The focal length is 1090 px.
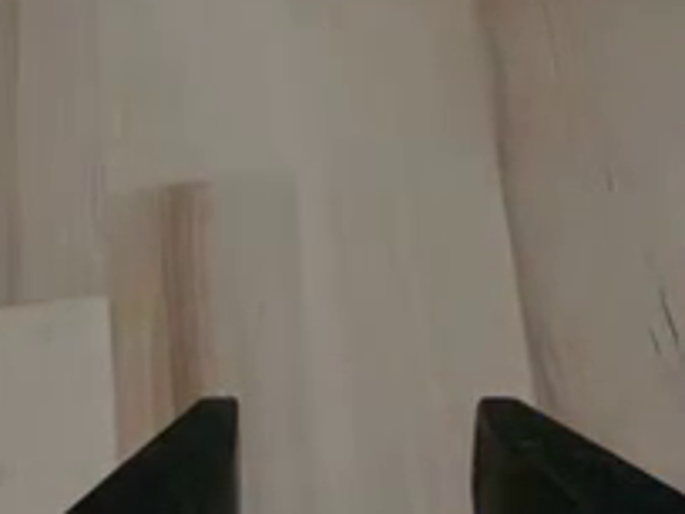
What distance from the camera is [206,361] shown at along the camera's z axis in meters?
0.246

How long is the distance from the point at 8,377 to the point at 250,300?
0.059 metres

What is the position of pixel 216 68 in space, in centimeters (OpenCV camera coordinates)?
(-3.2, -4.6, 26.8)

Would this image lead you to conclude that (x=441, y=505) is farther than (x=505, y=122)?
No

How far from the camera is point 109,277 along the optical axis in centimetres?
25.3

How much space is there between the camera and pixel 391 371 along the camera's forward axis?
0.243 m

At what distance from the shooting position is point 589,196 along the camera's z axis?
0.828ft

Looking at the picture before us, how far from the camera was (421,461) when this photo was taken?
23.6 cm

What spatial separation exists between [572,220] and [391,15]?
68 millimetres

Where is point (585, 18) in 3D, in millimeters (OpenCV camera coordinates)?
(58, -57, 266)

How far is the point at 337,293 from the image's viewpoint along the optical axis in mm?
249

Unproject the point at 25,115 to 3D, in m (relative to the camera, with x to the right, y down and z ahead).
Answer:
(-0.079, -0.035, 0.267)

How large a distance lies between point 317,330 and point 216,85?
67mm

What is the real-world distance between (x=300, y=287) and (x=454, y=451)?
51mm

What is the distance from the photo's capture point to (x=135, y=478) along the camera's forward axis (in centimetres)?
8.5

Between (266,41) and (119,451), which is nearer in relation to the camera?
(119,451)

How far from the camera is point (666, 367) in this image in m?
0.240

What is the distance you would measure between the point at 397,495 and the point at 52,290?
3.66 inches

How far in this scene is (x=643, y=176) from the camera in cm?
25.3

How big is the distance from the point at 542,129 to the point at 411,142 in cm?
3.1

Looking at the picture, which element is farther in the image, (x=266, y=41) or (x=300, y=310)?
(x=266, y=41)
